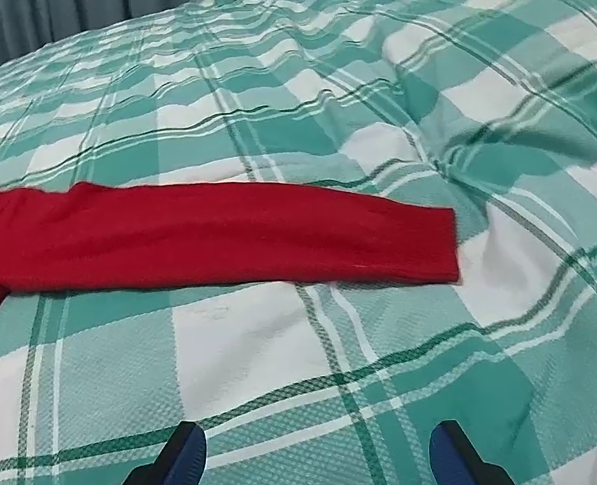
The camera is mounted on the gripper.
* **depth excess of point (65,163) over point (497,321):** 7 inches
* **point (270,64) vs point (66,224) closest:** point (66,224)
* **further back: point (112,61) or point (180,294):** point (112,61)
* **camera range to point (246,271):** 9 inches
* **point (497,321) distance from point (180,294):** 7 inches
